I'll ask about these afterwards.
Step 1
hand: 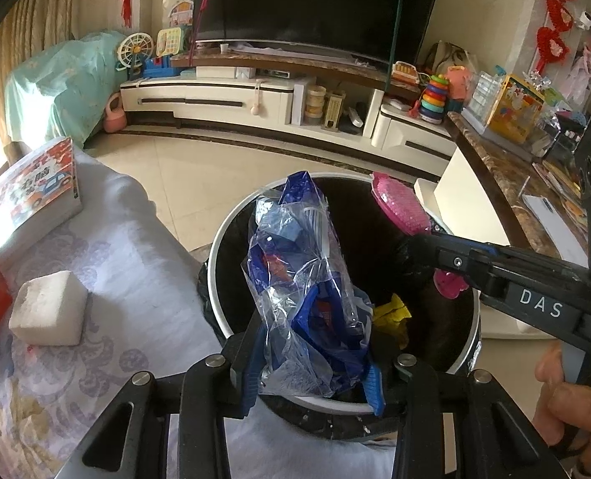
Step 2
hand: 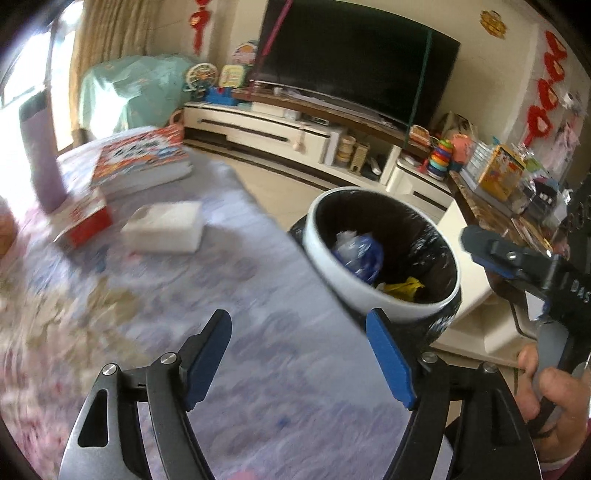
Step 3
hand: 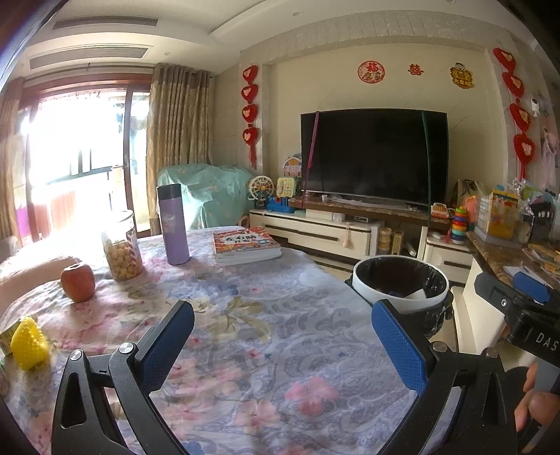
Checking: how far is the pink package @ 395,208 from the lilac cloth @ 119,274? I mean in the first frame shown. Estimated: 8.2 inches.
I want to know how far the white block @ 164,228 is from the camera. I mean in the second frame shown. 6.6 inches, roughly.
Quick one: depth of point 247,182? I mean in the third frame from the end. Roughly 40.8 inches.
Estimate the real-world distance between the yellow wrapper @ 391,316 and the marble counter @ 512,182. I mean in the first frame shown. My estimate is 20.8 inches.
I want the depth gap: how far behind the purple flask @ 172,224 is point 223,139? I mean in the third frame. Point 223,139 is 79.2 inches farther back.
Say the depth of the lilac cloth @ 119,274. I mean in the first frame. It's roughly 6.5 inches from the lens.
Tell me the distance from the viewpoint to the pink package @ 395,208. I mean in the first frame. Close to 6.2 inches.
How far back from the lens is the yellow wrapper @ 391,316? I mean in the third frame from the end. Close to 8.4 inches.
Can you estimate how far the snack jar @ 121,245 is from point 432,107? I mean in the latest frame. Close to 79.0 inches.
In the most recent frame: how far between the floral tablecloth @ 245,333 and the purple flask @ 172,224 About 12.7 inches, straight-line.
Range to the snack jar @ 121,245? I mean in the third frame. Estimated at 15.1 inches.
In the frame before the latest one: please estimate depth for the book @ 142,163 The camera is 9.5 inches from the book @ 142,163.
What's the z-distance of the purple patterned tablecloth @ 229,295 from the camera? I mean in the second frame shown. Depth: 6.6 inches.
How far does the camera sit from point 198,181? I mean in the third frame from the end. It's about 40.2 inches away.
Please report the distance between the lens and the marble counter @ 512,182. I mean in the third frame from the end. Roughly 17.4 inches.
